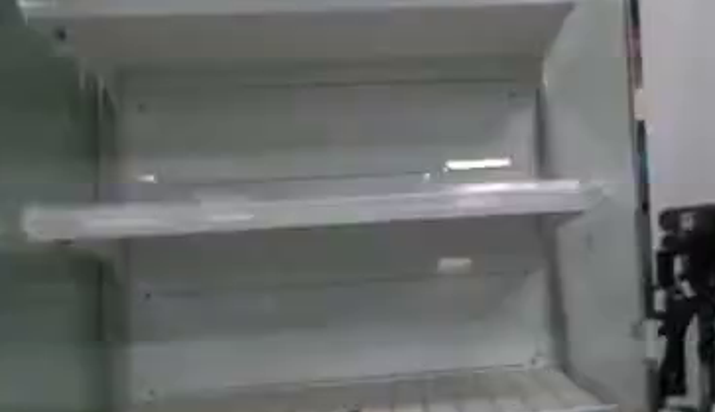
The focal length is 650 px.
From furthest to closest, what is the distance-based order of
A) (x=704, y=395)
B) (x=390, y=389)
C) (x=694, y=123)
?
(x=694, y=123), (x=390, y=389), (x=704, y=395)

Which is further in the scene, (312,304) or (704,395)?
(312,304)

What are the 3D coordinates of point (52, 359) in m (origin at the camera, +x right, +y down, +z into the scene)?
(-0.502, 0.259, 1.143)

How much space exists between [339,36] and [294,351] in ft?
2.09

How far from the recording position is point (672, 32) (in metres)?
1.66

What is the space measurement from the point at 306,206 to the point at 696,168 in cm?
114.9

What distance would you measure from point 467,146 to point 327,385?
0.60 meters

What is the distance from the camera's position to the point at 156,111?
145.5cm

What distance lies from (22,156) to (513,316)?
951 millimetres

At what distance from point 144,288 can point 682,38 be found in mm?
1454

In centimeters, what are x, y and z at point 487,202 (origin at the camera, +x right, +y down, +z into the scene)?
(21.3, -0.6, 104.5)

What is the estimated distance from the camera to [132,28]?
1198 millimetres

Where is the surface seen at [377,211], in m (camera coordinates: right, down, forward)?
(0.034, 0.011, 1.035)

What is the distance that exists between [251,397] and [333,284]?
28.0cm

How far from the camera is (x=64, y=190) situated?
4.140 ft

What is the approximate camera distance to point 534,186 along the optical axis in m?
1.06

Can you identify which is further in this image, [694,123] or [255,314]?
[694,123]

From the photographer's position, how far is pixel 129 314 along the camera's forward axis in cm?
138.7

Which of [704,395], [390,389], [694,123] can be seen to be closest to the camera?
[704,395]

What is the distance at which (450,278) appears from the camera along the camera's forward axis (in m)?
1.39

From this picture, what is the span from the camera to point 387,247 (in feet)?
4.57

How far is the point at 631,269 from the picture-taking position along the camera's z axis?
0.94 metres

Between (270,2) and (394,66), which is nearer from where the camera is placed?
(270,2)
